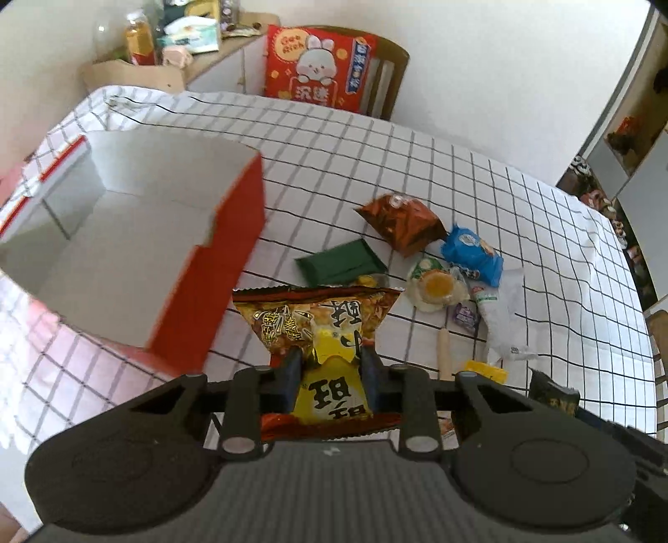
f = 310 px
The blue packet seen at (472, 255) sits 332 mm from the camera.
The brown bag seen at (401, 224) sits 334 mm from the camera.
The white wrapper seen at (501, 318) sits 288 mm from the camera.
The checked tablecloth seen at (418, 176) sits 447 mm from the camera.
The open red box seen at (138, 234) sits 336 mm from the camera.
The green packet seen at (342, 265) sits 335 mm from the camera.
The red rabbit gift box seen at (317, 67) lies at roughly 840 mm from the camera.
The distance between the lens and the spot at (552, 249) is 410 mm.
